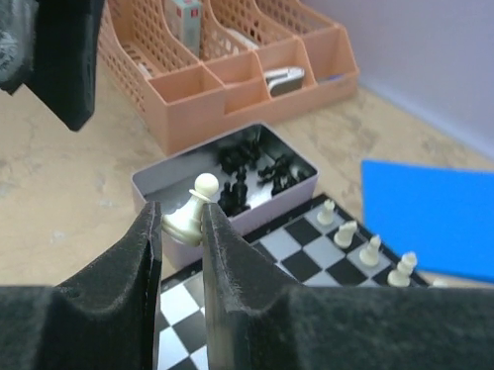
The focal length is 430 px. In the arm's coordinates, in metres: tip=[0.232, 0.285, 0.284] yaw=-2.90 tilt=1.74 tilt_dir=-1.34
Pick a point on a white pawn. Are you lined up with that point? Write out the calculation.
White pawn: pixel (180, 224)
Going straight down, the gripper lands: below the picture
Error right in the picture ~ 0.000 m
Error up in the picture ~ -0.009 m (measured in the arm's xy plane; from this camera angle, the point appears above the landing spot)
Picture right, in the arm's axes = (cos(yaw), sin(yaw)) = (cos(-2.90), sin(-2.90)) = (-0.971, -0.239)
Picture up, in the arm's axes = (-sin(yaw), cos(yaw)) = (0.239, -0.971)
Move = error right * picture right + error up * picture up = 0.000 * (-0.971, -0.239) + (-0.009) * (0.239, -0.971) = (-0.002, 0.009) m
Goal = tip + move = (0.232, 0.285) + (-0.002, 0.009) = (0.230, 0.294) m
Distance to move = sqrt((-0.002)**2 + 0.009**2) = 0.009 m
Lined up (within 0.02 m)? 0.009 < 0.02, so yes
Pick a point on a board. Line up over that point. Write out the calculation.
Board: pixel (294, 241)
Going straight down, the gripper lands: below the picture
Error right in the picture ~ 0.111 m
Error up in the picture ~ 0.184 m
Picture right, in the arm's axes = (cos(yaw), sin(yaw)) = (cos(-2.90), sin(-2.90)) = (-0.971, -0.239)
Picture up, in the arm's axes = (-sin(yaw), cos(yaw)) = (0.239, -0.971)
Move = error right * picture right + error up * picture up = 0.111 * (-0.971, -0.239) + 0.184 * (0.239, -0.971) = (-0.064, -0.205) m
Goal = tip + move = (0.232, 0.285) + (-0.064, -0.205) = (0.168, 0.080) m
Distance to move = sqrt((-0.064)**2 + (-0.205)**2) = 0.215 m
Lined up already (within 0.02 m)? 0.215 >= 0.02, so no
